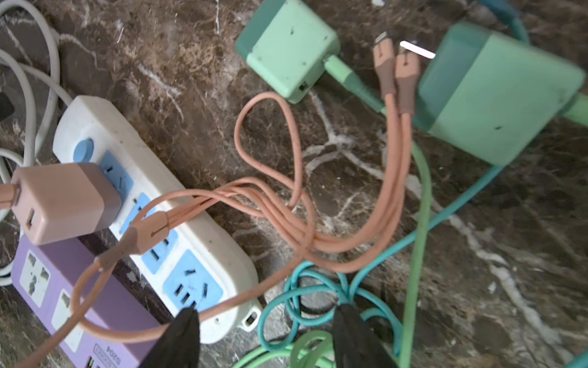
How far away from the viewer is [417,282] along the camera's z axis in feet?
0.382

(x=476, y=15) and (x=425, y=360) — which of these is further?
(x=425, y=360)

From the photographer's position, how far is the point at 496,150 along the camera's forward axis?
0.401 ft

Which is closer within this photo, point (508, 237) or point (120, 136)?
point (508, 237)

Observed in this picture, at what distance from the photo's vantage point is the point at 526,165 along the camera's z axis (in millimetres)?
140

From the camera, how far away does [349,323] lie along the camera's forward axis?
0.285ft

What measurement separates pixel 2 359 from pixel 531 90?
1.627 ft

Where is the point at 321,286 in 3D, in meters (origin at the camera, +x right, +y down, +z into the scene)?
(0.014, 0.054, 0.165)

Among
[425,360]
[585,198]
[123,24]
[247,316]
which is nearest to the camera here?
[585,198]

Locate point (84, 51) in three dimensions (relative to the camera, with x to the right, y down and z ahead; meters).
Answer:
(-0.185, -0.109, 0.220)

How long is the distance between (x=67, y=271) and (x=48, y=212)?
0.316 ft

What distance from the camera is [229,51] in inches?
7.07

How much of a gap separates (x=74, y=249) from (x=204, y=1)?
0.719 ft

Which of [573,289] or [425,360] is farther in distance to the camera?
[425,360]

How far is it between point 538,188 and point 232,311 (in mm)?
162

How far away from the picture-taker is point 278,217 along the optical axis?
149mm

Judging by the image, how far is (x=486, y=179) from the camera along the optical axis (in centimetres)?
14.3

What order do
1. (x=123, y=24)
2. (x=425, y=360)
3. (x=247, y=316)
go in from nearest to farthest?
(x=425, y=360)
(x=247, y=316)
(x=123, y=24)

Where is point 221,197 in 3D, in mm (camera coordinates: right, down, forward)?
(-47, 8, 174)

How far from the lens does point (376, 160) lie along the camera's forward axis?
0.159 m

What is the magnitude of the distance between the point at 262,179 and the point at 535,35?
0.496ft

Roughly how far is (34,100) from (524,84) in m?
0.345

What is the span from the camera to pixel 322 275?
0.167m
